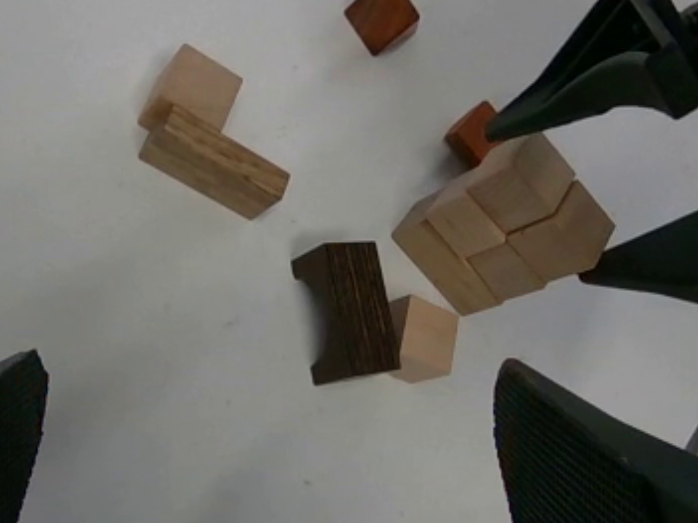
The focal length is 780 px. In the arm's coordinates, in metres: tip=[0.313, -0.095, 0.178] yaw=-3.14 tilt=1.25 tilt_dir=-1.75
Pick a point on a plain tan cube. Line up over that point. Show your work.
Plain tan cube: pixel (424, 325)
Spot straight below the gripper: (64, 449)
Offset right in the picture ≈ 0.152 m
Offset up in the picture ≈ 0.064 m
Picture right, in the arm's axes = (cos(yaw), sin(yaw)) = (cos(-3.14), sin(-3.14)) = (-1.000, -0.002)
Picture up, in the arm's axes = (-sin(yaw), cos(yaw)) = (0.002, -1.000)
Move = offset right × picture right + offset up × picture up = 0.152 × (-1.000, -0.002) + 0.064 × (0.002, -1.000) = (-0.152, -0.064) m
New position = tip + move = (0.313, -0.095) + (-0.152, -0.064) = (0.161, -0.159) m
Length of the move = √((-0.152)² + (-0.064)²) = 0.165 m
Lined up before moving (within 0.02 m)? 0.165 ≥ 0.02, so no
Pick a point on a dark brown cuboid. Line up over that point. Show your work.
Dark brown cuboid: pixel (341, 273)
Spot straight below the gripper: (64, 449)
Offset right in the picture ≈ 0.106 m
Offset up in the picture ≈ 0.081 m
Picture right, in the arm's axes = (cos(yaw), sin(yaw)) = (cos(-3.14), sin(-3.14)) = (-1.000, -0.002)
Picture up, in the arm's axes = (-sin(yaw), cos(yaw)) = (0.002, -1.000)
Move = offset right × picture right + offset up × picture up = 0.106 × (-1.000, -0.002) + 0.081 × (0.002, -1.000) = (-0.106, -0.081) m
New position = tip + move = (0.313, -0.095) + (-0.106, -0.081) = (0.207, -0.176) m
Length of the move = √((-0.106)² + (-0.081)²) = 0.133 m
Lined up before moving (within 0.02 m)? 0.133 ≥ 0.02, so no
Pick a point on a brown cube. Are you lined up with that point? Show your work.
Brown cube: pixel (384, 16)
Spot straight below the gripper: (64, 449)
Offset right in the picture ≈ 0.136 m
Offset up in the picture ≈ 0.230 m
Picture right, in the arm's axes = (cos(yaw), sin(yaw)) = (cos(-3.14), sin(-3.14)) = (-1.000, -0.002)
Picture up, in the arm's axes = (-sin(yaw), cos(yaw)) = (0.002, -1.000)
Move = offset right × picture right + offset up × picture up = 0.136 × (-1.000, -0.002) + 0.230 × (0.002, -1.000) = (-0.136, -0.230) m
New position = tip + move = (0.313, -0.095) + (-0.136, -0.230) = (0.177, -0.325) m
Length of the move = √((-0.136)² + (-0.230)²) = 0.267 m
Lined up (within 0.02 m)? 0.267 ≥ 0.02, so no
